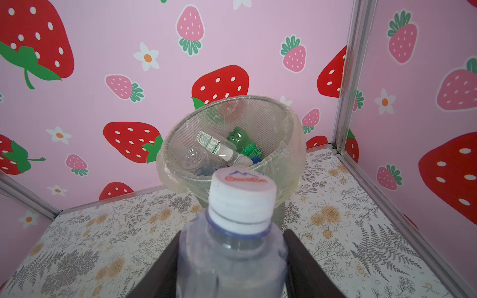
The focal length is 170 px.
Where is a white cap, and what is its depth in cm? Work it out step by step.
Location: (242, 196)
Edges: (209, 196), (273, 206)
Size in pixels = sqrt((273 - 209)**2 + (206 - 196)**2) = 65 px
Real size ~ 3.1 cm
Distance = focal length * real size / size in pixels = 170 * 3.1 / 65 = 8.1 cm
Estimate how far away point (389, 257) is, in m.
0.36
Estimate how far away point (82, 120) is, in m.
0.52
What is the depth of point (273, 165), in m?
0.25
